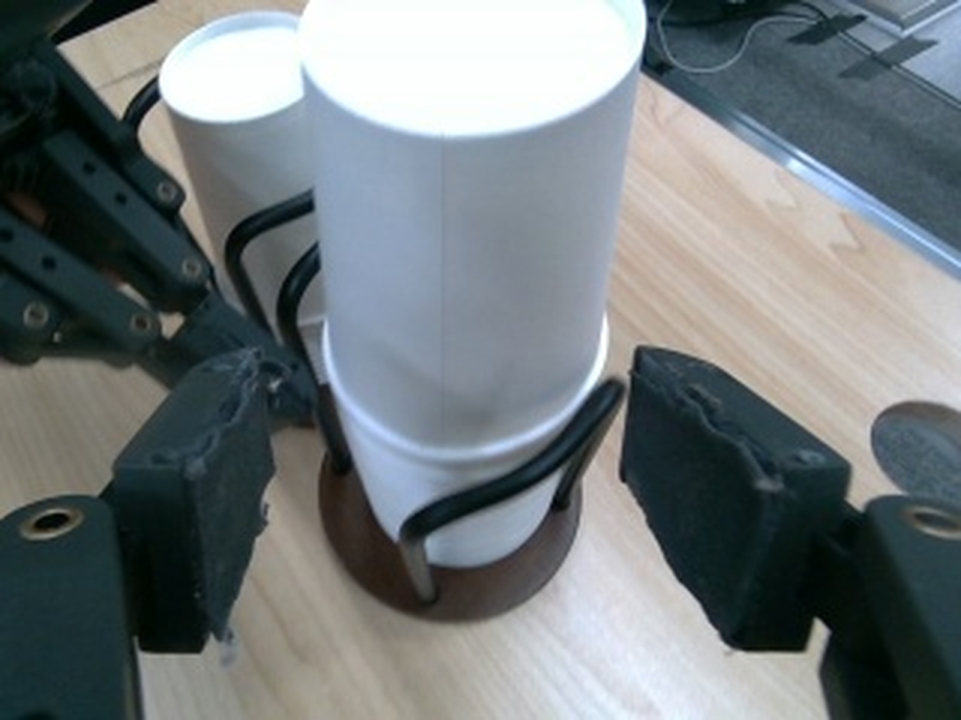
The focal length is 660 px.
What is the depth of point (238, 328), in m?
0.18
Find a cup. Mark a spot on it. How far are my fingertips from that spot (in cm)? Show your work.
Where the fingertips would meet: at (446, 397), depth ≈ 11.2 cm
Cup: at (469, 94), depth ≈ 11.0 cm
Forward = object depth - fingertip depth = 11.0 - 11.2 = -0.2 cm
Right of the fingertips ≈ 0.4 cm
Down from the fingertips ≈ -5.1 cm
Straight-line distance = √(forward² + right² + down²) = √((-0.2)² + 0.4² + (-5.1)²) = 5.1 cm
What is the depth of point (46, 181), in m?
0.17
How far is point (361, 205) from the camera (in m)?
0.12
